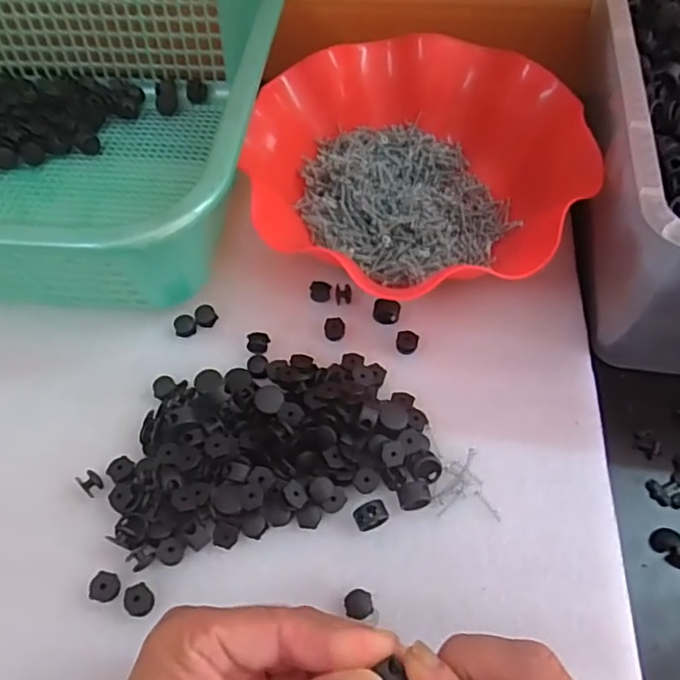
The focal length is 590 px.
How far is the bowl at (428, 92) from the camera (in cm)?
39.9
